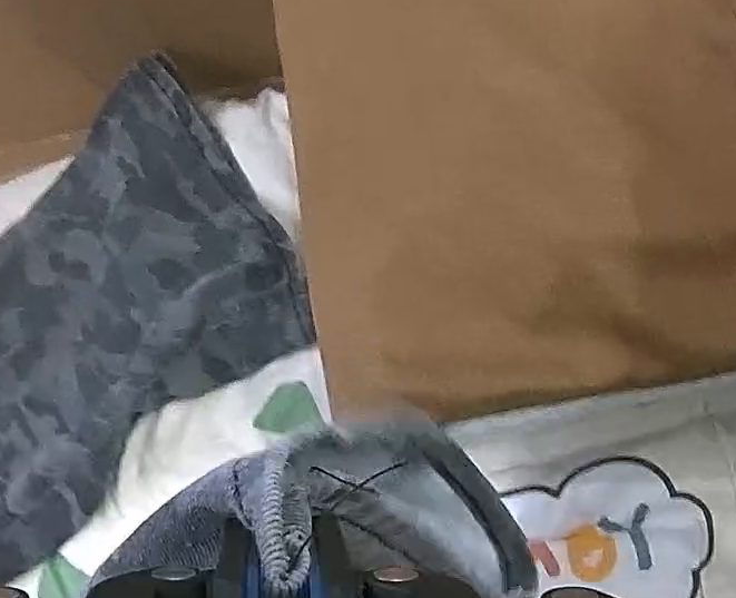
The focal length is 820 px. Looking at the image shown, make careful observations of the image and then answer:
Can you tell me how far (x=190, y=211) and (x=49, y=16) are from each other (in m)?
0.21

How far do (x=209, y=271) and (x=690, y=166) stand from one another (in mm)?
326

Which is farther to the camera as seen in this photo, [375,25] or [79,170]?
[79,170]

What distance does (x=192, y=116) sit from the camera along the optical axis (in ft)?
2.06

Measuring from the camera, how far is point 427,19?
425 mm

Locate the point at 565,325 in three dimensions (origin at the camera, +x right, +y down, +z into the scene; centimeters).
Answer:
(9.2, 1.2, 37.8)

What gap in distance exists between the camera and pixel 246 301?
1.826 ft

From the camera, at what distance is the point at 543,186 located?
15.15 inches

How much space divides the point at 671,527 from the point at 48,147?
604 mm

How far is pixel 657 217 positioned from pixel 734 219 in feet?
0.12

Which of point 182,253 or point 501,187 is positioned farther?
point 182,253

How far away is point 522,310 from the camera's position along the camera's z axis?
383mm

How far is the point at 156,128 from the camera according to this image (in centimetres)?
64.0

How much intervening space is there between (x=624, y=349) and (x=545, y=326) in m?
0.04

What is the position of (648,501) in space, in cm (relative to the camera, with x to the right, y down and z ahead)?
(16.2, 11.4, 44.5)

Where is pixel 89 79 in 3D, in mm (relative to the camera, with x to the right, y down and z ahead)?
(-239, -194, 676)

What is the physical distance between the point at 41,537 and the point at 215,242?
0.24m

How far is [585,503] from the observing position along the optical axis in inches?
17.93

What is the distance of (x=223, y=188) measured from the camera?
1.943ft

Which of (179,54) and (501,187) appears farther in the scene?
(179,54)

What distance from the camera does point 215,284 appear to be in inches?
21.74
